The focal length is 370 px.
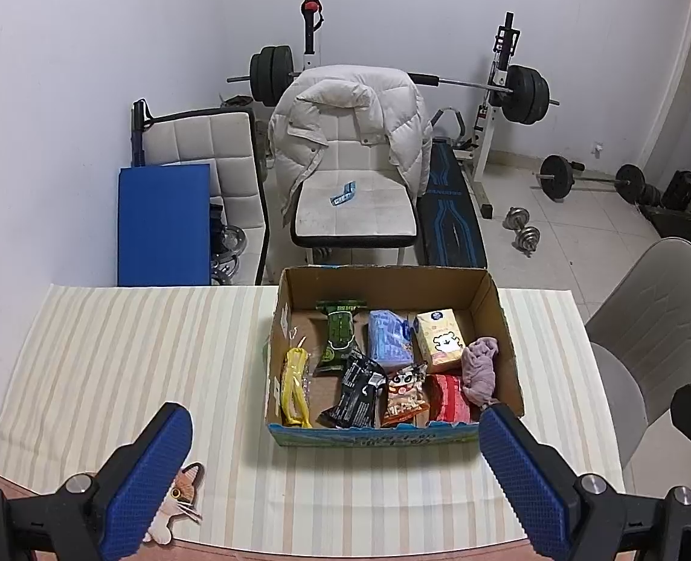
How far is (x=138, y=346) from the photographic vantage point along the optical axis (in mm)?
591

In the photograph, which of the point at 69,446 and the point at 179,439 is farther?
the point at 69,446

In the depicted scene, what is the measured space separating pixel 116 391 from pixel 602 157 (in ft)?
9.989

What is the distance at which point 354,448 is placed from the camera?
1.621 ft

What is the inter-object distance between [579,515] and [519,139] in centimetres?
257.6

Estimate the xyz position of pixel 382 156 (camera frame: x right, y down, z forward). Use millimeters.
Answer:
(147, -488, 1386)

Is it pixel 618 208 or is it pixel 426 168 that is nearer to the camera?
pixel 426 168

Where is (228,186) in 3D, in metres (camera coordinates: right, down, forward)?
(-0.376, -0.309, 1.129)

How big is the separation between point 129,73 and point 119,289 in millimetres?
725

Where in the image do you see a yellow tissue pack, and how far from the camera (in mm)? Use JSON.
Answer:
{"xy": [443, 340], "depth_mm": 549}

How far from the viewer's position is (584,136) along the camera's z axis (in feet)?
6.758

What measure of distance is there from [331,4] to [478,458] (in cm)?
206.5

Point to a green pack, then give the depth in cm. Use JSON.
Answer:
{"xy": [340, 334], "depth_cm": 55.7}

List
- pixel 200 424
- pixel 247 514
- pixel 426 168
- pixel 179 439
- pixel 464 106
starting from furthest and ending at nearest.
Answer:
1. pixel 464 106
2. pixel 426 168
3. pixel 200 424
4. pixel 247 514
5. pixel 179 439

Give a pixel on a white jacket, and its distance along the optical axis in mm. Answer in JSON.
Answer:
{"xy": [404, 118], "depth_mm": 1263}

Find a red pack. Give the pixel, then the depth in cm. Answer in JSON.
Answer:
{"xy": [452, 397], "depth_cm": 49.9}

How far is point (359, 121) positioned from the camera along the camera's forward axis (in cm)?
130.3

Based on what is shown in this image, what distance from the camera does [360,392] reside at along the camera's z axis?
0.513 metres

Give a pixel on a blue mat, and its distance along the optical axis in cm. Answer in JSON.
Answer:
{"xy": [162, 222], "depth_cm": 99.1}

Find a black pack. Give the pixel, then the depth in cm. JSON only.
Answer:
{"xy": [359, 391], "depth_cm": 51.4}

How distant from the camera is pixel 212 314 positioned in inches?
25.39

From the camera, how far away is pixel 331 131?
1.330 metres

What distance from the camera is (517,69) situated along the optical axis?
149.8cm
